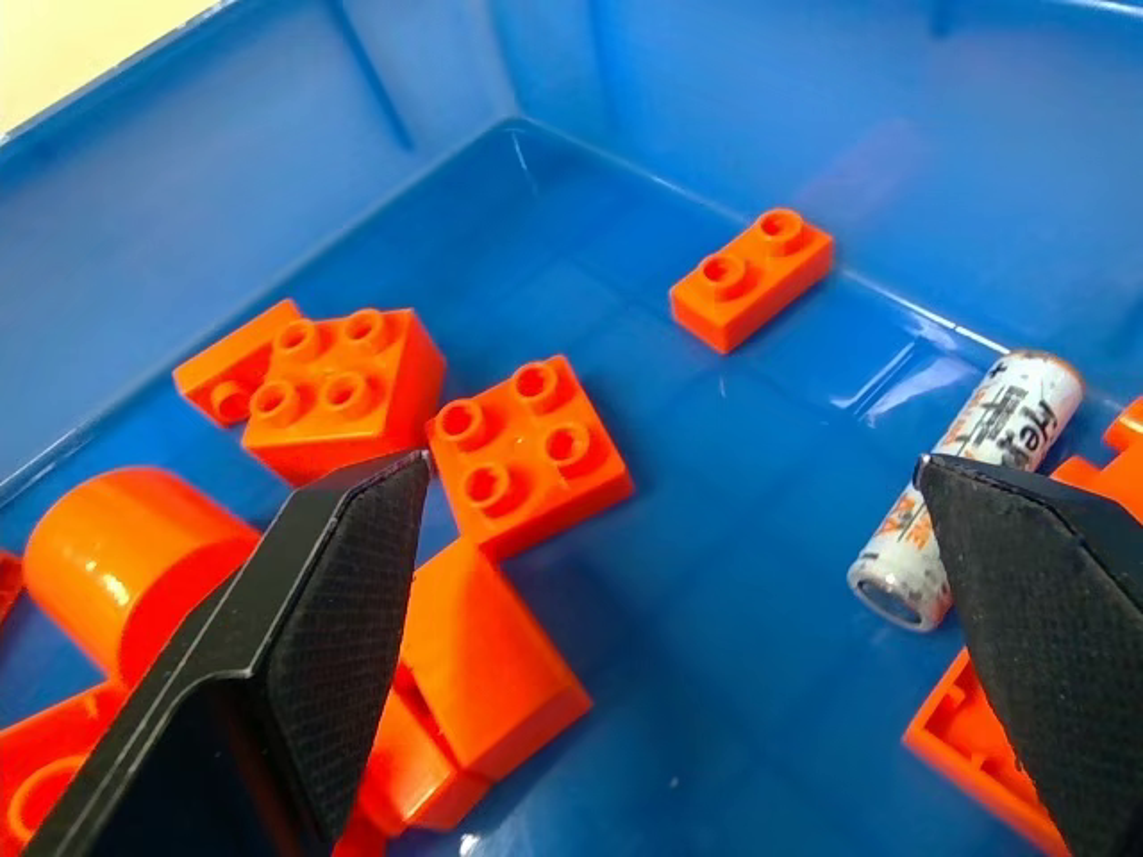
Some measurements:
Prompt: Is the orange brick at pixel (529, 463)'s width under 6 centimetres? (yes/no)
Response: Yes.

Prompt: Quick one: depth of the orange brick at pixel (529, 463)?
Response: 12.9 centimetres.

